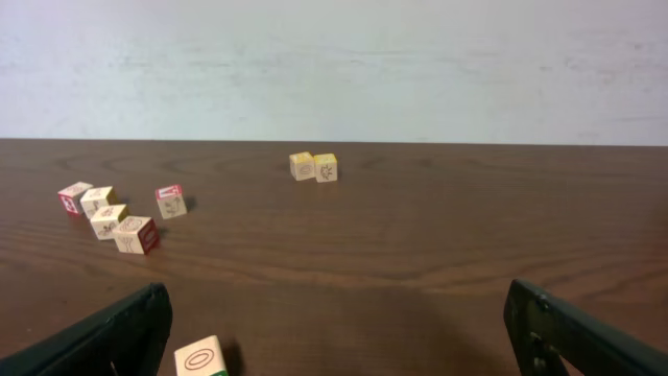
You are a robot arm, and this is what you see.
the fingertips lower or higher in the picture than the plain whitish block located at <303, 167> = lower
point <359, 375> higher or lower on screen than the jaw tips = lower
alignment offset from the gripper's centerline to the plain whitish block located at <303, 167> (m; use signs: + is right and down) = (-0.042, 0.103)
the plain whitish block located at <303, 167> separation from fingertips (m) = 0.391
